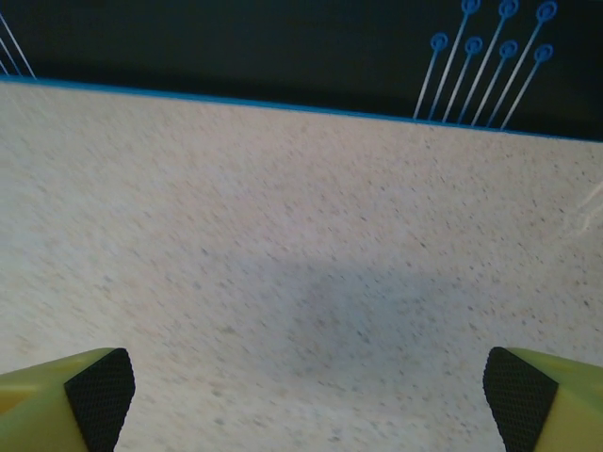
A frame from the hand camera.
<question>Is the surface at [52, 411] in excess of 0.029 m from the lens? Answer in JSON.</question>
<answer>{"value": true}</answer>
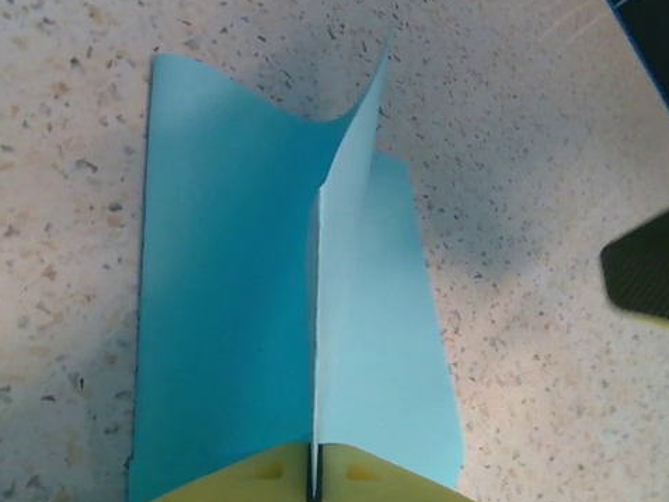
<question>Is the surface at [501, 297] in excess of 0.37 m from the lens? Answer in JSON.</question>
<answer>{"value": false}</answer>
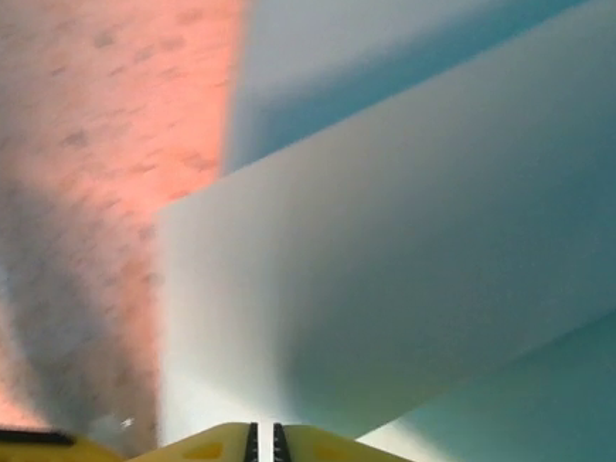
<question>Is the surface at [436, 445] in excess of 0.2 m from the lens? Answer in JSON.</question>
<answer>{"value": false}</answer>
